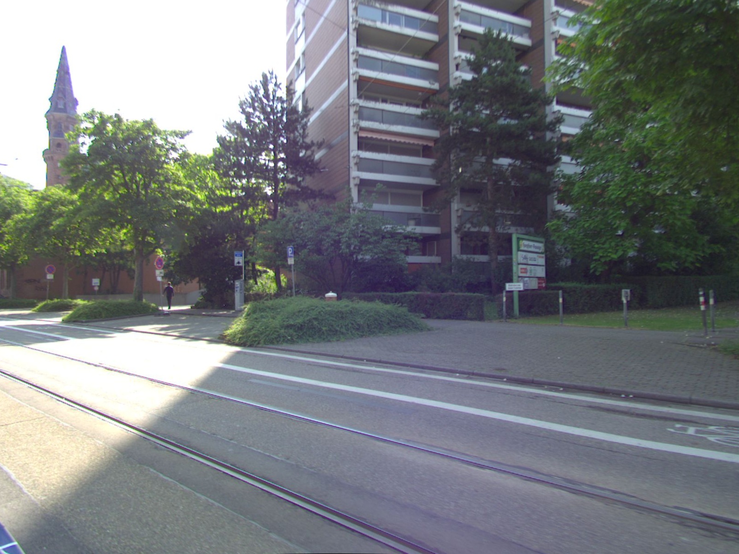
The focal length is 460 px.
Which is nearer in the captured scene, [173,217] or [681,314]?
[681,314]

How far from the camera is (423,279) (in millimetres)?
21744

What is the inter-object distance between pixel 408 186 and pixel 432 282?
179 inches

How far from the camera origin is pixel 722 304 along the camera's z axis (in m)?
19.5

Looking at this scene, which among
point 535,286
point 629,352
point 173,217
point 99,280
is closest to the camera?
point 629,352

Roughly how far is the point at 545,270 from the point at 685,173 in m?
6.76

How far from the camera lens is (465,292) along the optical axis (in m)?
16.8

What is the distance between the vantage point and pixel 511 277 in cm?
2185

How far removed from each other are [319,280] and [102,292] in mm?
29233

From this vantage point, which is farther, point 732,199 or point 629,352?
point 732,199

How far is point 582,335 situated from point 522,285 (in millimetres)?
11131

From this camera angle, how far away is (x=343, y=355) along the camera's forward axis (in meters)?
9.94

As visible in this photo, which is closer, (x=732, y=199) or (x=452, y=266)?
(x=732, y=199)

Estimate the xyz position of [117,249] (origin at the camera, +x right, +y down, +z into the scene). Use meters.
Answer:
(-22.26, -2.40, 39.21)

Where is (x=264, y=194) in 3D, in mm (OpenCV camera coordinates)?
(-5850, -4466, 25318)

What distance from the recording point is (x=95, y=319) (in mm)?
18547

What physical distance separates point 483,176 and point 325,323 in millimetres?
13323

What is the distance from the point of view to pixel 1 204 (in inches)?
1393

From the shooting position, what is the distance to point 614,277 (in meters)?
19.9

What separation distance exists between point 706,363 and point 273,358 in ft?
25.7

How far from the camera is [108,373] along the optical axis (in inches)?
295

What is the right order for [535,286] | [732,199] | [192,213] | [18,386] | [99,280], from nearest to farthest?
[18,386] → [732,199] → [535,286] → [192,213] → [99,280]

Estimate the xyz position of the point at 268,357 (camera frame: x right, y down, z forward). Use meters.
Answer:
(-2.18, 1.67, 9.75)
